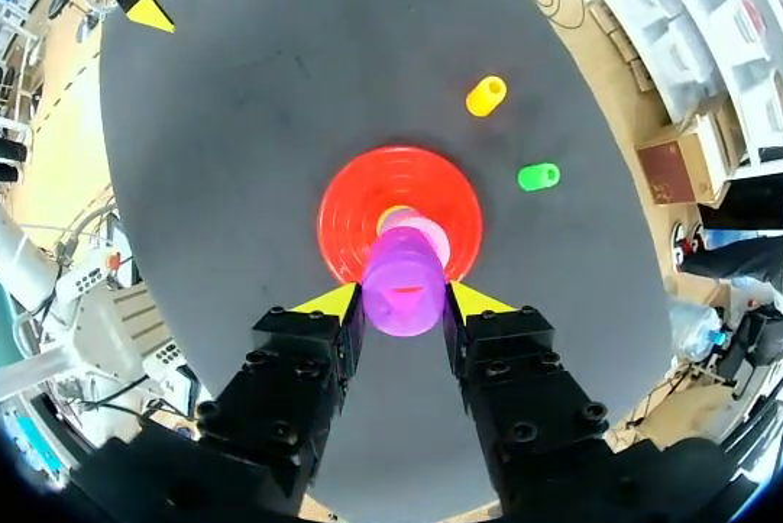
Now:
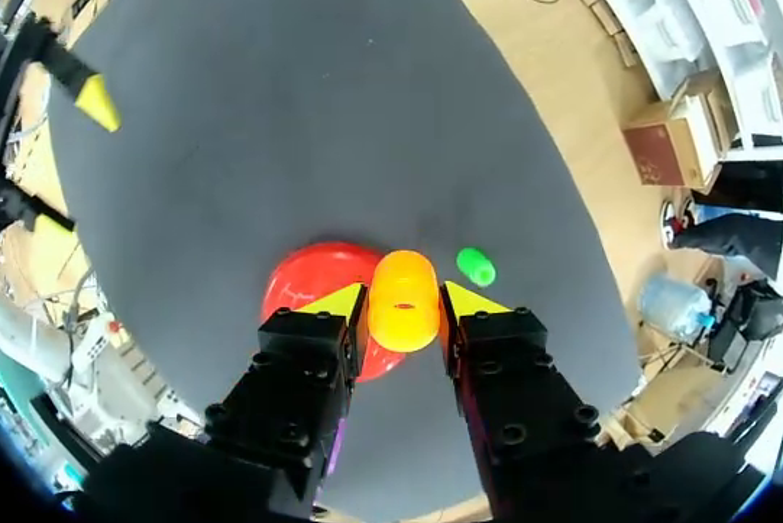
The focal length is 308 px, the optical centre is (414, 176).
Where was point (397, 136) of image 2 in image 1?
[470, 62]
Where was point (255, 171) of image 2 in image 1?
[338, 74]
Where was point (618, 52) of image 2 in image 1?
[634, 78]
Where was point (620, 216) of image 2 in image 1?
hidden
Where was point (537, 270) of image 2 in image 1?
[586, 200]
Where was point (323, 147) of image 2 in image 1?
[406, 61]
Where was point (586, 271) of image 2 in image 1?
[627, 213]
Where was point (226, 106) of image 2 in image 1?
[317, 21]
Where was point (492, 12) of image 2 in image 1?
hidden
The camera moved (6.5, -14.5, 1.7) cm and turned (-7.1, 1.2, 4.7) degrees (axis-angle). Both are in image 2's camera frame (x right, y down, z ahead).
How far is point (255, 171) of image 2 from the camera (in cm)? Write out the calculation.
Same point in image 1: (338, 74)
Lens distortion: too large to triangulate
Depth by eye ≈ 29.9 cm
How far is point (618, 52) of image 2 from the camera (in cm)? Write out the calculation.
Same point in image 1: (634, 78)
Lens distortion: too large to triangulate
Depth by eye ≈ 115.1 cm
